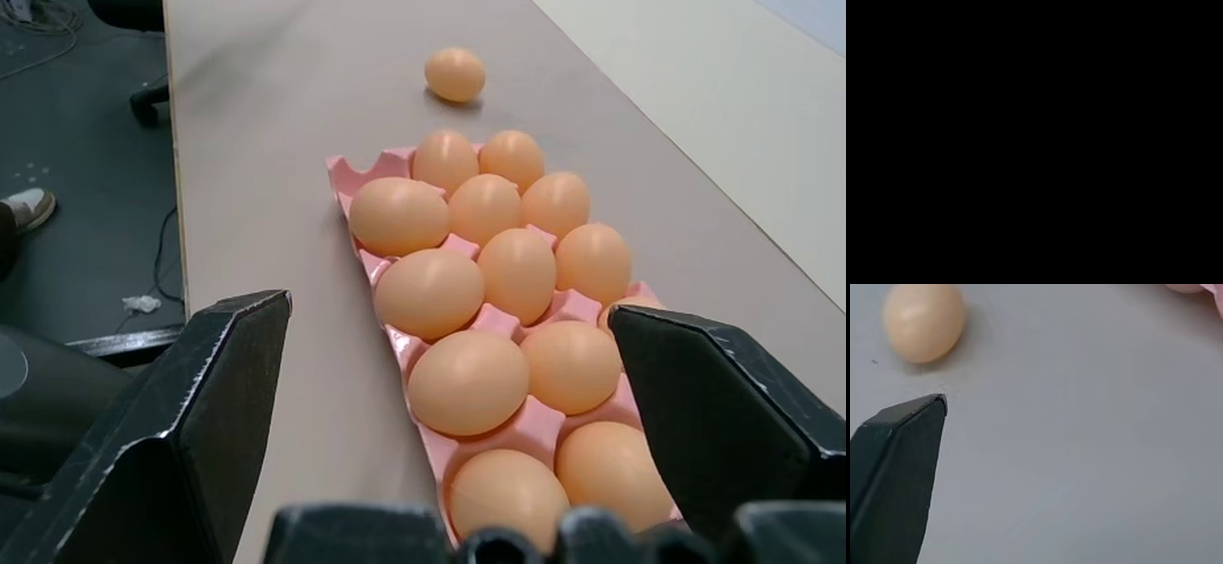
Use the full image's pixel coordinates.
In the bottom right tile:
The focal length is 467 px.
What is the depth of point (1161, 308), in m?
0.245
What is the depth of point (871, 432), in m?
0.073
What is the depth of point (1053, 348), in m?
0.230
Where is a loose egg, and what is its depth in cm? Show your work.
Pixel: (925, 316)
Opposite edges: (886, 331), (964, 302)
Size in pixels = sqrt((964 - 886)**2 + (331 - 302)**2) = 83 px
Real size ~ 3.9 cm
Depth = focal length * real size / size in pixels = 467 * 3.9 / 83 = 21.9 cm
